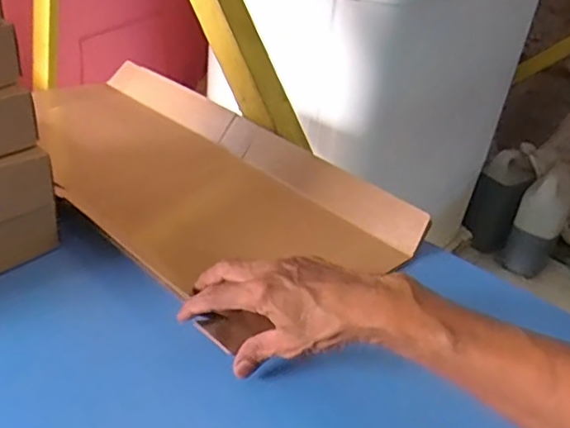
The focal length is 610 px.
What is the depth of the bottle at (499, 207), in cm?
177.5
